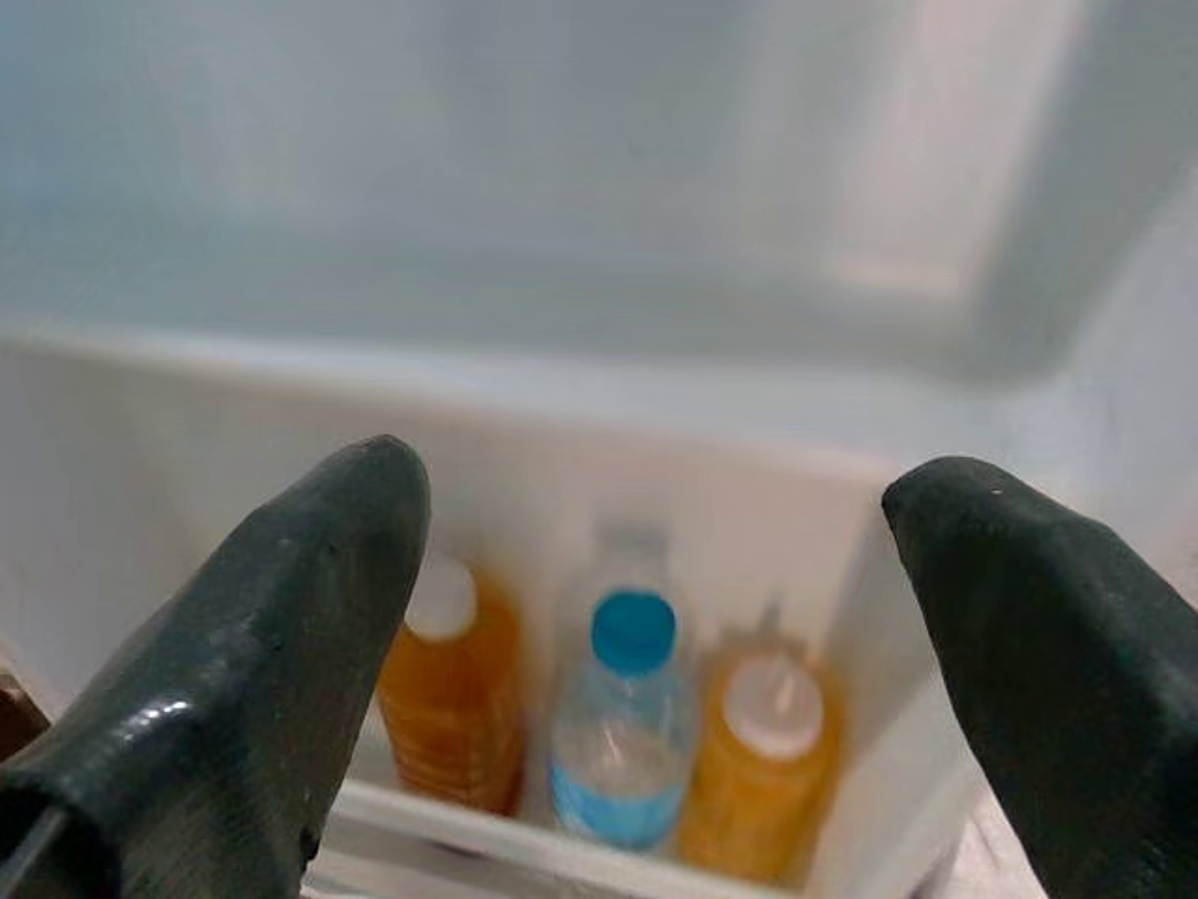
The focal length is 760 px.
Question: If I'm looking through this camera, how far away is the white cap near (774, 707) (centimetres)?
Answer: 29.0 cm

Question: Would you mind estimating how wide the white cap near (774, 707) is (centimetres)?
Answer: 3.7 cm

